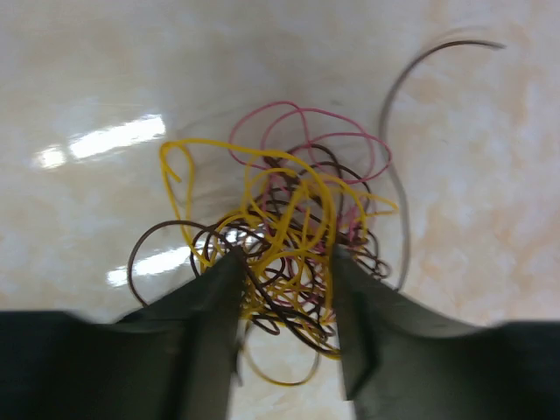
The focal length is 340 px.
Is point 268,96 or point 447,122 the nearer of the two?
point 268,96

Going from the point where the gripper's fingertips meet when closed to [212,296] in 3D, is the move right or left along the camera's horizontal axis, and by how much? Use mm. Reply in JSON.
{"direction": "left", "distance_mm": 20}

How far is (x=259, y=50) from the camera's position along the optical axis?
0.507 ft

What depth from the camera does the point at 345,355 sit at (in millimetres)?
103

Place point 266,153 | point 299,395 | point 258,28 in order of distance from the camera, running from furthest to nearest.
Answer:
1. point 299,395
2. point 266,153
3. point 258,28

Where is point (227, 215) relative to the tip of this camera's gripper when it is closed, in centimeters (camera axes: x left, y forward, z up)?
(3.2, 3.4, 1.6)

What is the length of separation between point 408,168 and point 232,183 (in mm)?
100

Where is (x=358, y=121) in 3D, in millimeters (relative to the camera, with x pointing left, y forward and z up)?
(-38, 178, 47)

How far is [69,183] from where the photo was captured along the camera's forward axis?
0.16m

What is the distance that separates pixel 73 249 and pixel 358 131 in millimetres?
160

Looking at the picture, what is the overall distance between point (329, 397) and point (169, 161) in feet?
0.71

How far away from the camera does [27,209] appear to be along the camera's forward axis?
0.16 meters

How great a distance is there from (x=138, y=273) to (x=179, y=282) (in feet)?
0.07

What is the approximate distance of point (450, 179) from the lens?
20.5 cm

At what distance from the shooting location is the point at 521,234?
0.24 metres

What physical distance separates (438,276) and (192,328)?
0.21 m

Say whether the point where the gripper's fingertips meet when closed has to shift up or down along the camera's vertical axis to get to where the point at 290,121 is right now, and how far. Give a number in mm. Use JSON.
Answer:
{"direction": "up", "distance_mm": 64}

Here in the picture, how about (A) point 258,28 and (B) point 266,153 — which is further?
(B) point 266,153

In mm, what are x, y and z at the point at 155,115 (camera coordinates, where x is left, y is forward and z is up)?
(59, 156, 43)

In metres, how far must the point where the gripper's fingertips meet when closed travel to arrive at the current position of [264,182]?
0.04

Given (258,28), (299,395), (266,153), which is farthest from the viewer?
(299,395)

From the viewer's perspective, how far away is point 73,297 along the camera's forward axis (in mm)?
184

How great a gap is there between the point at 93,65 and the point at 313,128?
4.04 inches

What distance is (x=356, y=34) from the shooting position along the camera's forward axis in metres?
0.16

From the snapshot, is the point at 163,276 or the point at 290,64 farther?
the point at 163,276

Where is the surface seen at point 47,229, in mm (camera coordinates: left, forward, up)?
(117, 167, -9)

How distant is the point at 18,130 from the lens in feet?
0.48
